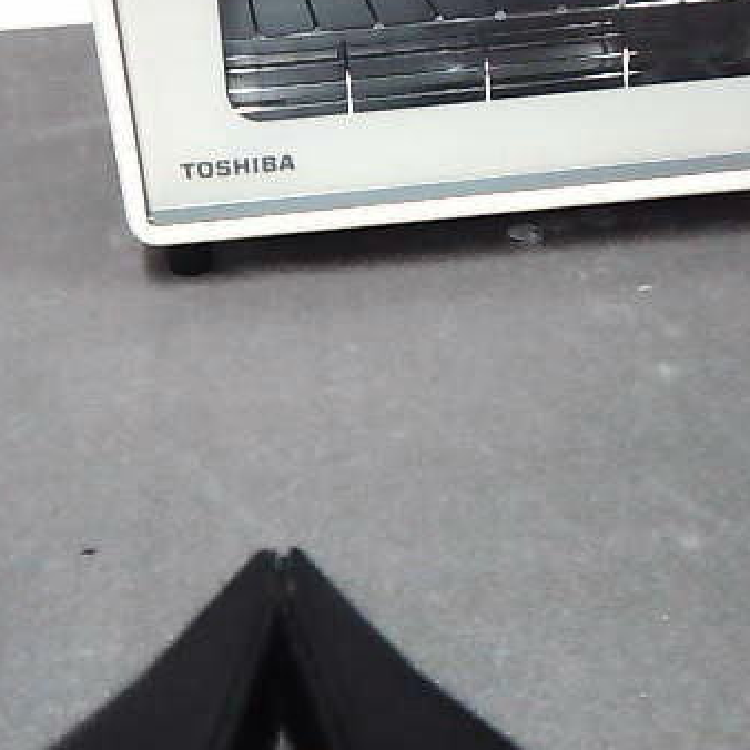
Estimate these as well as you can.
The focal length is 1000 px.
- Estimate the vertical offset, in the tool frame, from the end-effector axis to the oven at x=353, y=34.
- up by 0.061 m
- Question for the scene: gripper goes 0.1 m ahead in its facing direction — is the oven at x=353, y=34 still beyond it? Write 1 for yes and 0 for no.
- 1
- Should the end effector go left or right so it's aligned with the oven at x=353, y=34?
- right
